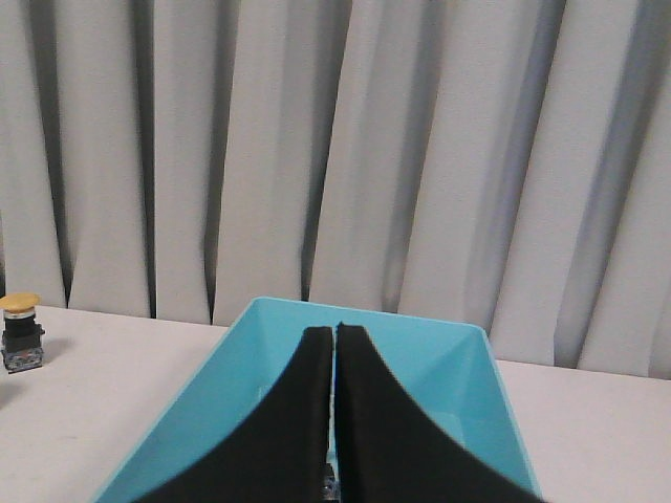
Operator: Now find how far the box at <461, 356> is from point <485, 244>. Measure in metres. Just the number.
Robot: 0.168
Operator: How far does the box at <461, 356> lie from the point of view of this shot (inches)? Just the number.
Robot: 20.9
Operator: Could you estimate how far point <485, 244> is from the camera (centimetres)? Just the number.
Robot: 64.0
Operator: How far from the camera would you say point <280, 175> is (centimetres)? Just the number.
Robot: 62.2
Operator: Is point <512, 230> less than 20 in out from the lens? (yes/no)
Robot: No.
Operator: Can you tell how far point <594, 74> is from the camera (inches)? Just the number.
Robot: 22.0
